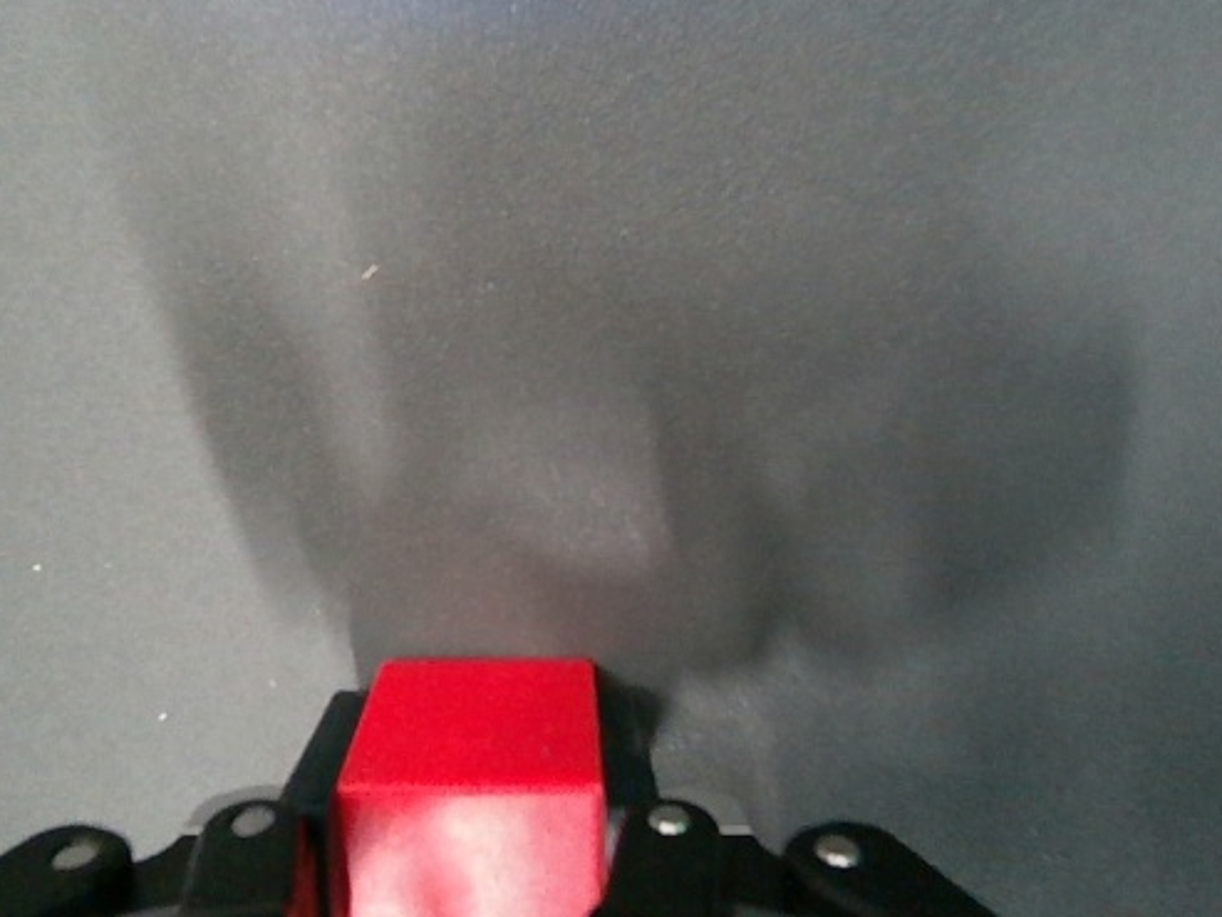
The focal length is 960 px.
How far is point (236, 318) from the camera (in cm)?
14.4
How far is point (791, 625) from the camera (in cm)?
14.7
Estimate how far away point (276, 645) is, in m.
0.161
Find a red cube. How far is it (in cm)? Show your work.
Pixel: (474, 816)
Endpoints: (340, 832), (603, 832)
Size in pixels = 603 - 340 = 263 px
True size: about 3.4 cm
Distance from the camera = focal length * true size / size in pixels = 960 * 3.4 / 263 = 12.4 cm
